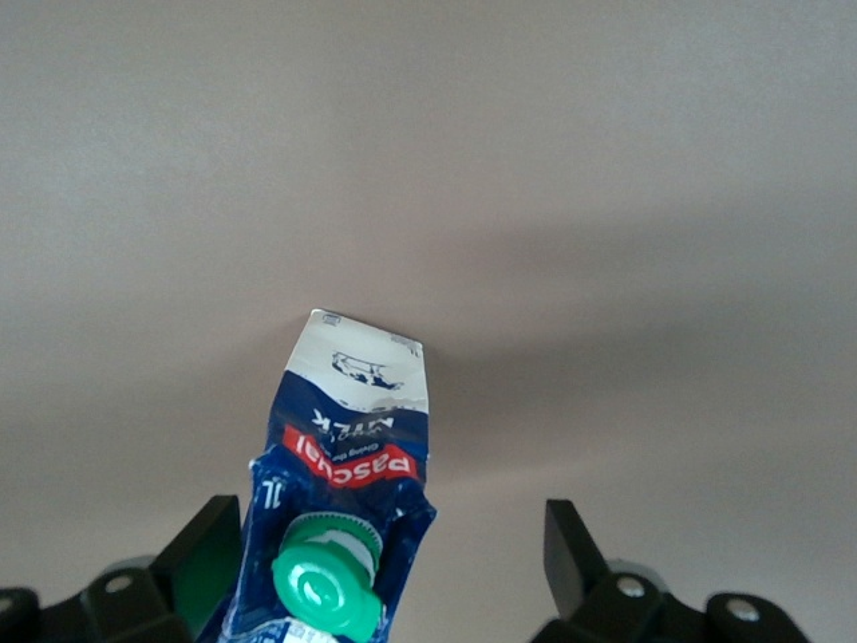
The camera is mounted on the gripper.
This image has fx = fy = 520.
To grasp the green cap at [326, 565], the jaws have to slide left.
